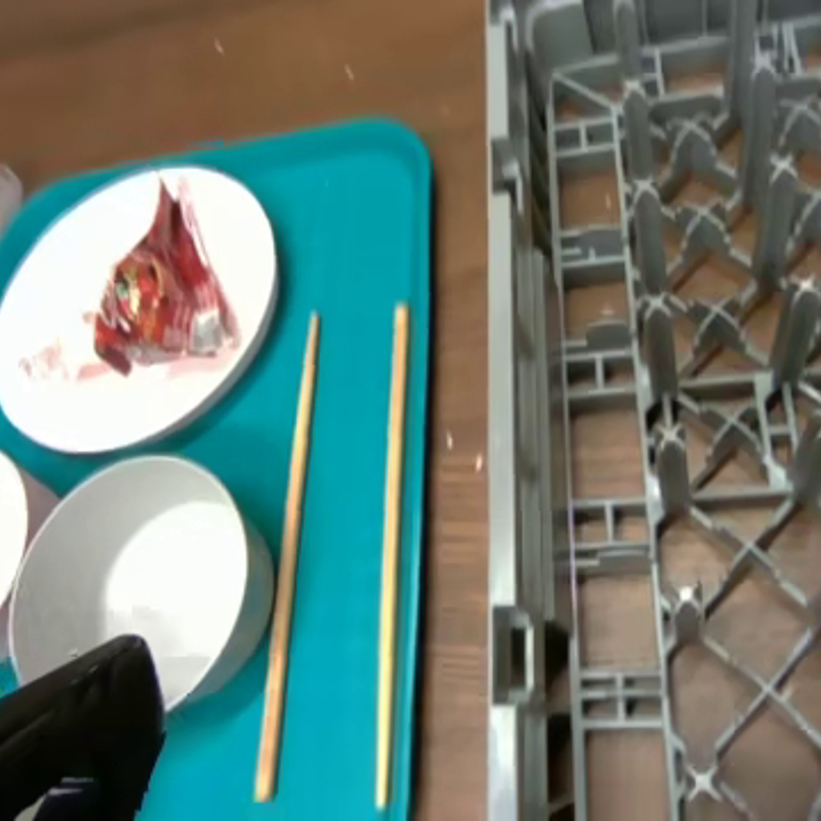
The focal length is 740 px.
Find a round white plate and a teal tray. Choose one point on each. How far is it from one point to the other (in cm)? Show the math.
Round white plate: pixel (83, 409), depth ≈ 42.0 cm
Teal tray: pixel (336, 179), depth ≈ 45.2 cm
Difference across the image ≈ 19.6 cm
Depth difference = 45.2 − 42.0 = 3.2 cm
Straight-line distance = √(difference across the image² + depth difference²) = √(19.6² + 3.2²) = 19.9 cm
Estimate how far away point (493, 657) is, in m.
0.226
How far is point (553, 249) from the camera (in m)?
0.374
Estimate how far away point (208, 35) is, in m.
0.542
